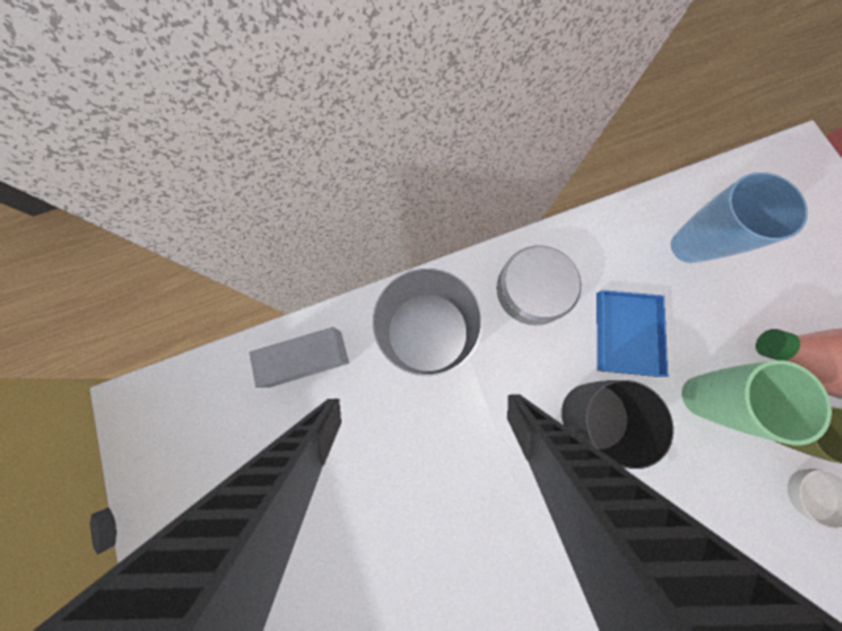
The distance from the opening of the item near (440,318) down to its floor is 0.072 meters.
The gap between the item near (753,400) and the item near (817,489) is 0.079 meters.
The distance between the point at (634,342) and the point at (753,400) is 0.111 meters.
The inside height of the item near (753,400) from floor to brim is 0.080 meters.
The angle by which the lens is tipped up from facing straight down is 12 deg.
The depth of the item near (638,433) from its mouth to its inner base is 0.060 meters.
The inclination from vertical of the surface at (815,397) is 2 deg.
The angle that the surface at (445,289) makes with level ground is 85 deg.
